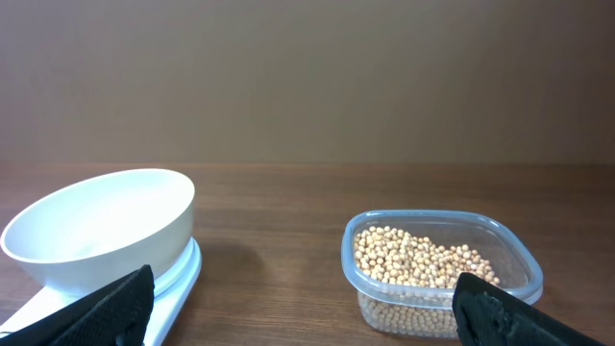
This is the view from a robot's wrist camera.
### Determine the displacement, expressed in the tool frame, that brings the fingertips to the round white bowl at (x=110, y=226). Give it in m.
0.233m to the left / 0.140m down / 0.235m forward.

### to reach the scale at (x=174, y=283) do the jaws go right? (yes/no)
no

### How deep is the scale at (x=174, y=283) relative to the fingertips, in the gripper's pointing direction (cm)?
Roughly 16.5cm.

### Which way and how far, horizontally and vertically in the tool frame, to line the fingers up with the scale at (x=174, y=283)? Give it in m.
0.132m to the left / 0.160m down.

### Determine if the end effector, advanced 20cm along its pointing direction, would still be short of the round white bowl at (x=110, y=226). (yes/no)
yes

